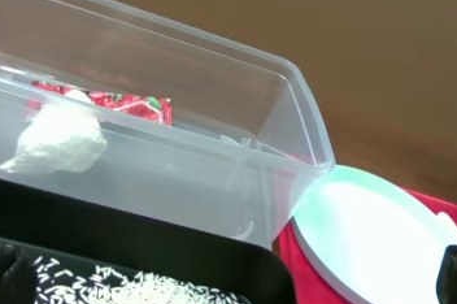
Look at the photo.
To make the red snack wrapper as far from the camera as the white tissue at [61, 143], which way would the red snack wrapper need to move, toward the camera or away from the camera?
toward the camera
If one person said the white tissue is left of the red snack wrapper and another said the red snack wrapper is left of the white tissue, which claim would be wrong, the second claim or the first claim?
the second claim
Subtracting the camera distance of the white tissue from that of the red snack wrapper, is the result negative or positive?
positive
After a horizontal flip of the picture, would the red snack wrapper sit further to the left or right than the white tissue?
left
